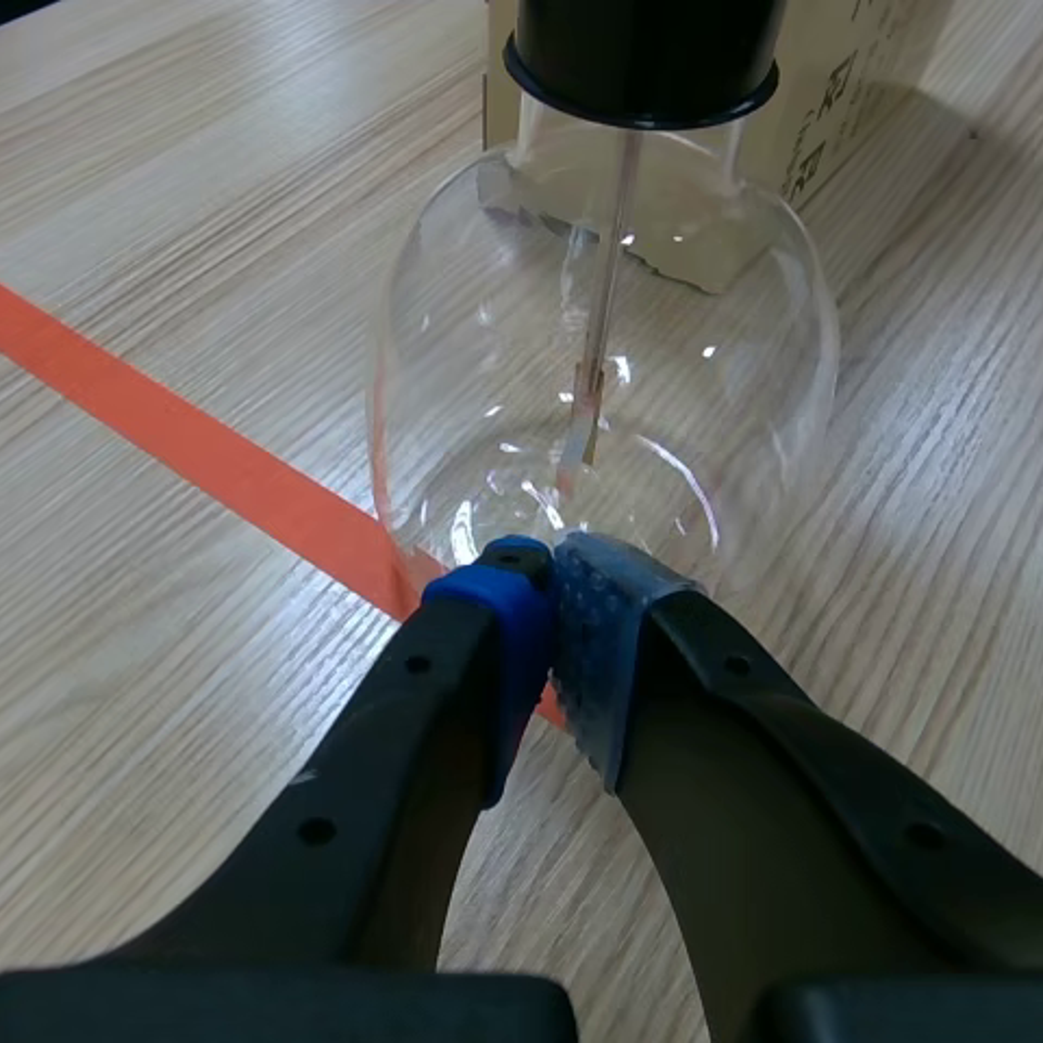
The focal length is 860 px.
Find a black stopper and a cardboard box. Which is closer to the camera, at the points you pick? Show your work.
Black stopper: at (620, 64), depth ≈ 11.1 cm
Cardboard box: at (852, 55), depth ≈ 25.3 cm
Compare the depths: 11.1 < 25.3
Closer: black stopper
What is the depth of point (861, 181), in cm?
31.0
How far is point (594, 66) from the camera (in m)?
0.11
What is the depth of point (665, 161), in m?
0.12
